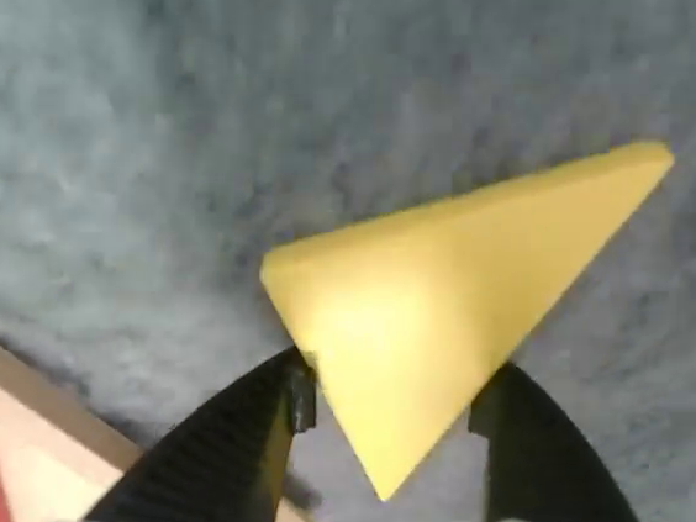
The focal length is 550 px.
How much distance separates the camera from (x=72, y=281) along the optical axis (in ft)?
0.363

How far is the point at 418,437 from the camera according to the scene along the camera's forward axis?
0.398 ft

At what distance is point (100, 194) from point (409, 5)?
6.1cm

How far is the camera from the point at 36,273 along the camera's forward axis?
0.359 feet

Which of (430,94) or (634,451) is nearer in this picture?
(430,94)

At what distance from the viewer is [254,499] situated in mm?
87

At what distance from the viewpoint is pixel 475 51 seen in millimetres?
87

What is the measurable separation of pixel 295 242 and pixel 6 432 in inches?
3.38

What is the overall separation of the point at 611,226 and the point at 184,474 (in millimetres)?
82

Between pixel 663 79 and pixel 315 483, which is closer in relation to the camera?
pixel 663 79

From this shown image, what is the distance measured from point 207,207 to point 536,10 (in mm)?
63

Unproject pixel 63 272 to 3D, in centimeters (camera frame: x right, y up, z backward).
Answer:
(-5.5, -0.2, -10.9)

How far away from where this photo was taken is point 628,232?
0.103m

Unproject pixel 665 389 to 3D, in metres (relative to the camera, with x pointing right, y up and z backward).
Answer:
(0.071, -0.029, -0.123)

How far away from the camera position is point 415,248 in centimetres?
9.9

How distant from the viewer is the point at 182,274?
10.9cm

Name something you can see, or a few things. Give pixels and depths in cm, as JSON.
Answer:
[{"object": "yellow triangle", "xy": [452, 310], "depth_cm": 10.6}]

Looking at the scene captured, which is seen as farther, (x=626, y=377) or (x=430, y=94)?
(x=626, y=377)
